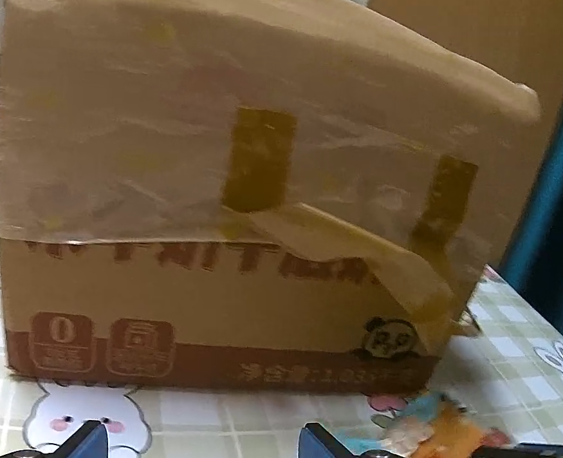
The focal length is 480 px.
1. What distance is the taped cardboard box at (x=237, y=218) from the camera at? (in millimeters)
232 mm
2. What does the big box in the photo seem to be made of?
The box seems to be made of cardboard.
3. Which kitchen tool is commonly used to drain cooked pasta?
A colander
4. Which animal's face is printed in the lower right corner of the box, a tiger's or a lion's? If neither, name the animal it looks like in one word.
Panda
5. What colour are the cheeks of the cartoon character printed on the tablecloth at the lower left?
The cartoon character's cheeks are pink.
